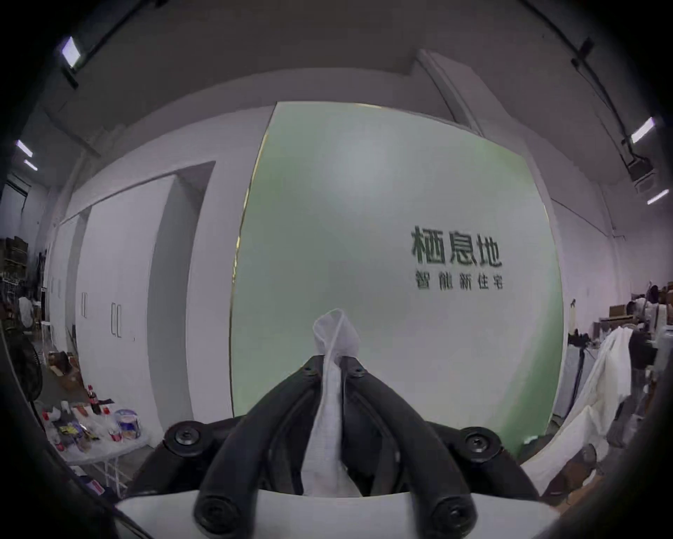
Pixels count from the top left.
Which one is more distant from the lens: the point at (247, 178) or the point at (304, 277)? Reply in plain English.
The point at (247, 178), I'd say.
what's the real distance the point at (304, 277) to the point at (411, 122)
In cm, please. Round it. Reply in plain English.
About 65 cm.
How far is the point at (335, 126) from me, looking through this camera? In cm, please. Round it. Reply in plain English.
Maybe 52 cm.
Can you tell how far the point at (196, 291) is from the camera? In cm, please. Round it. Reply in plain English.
89 cm from the camera.
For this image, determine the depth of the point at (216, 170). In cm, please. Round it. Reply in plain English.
107 cm or so.
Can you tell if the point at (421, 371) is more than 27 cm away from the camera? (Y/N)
Y
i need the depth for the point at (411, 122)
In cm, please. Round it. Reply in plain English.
It's 55 cm away.
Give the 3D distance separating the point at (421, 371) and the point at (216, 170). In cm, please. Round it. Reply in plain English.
It's about 150 cm.
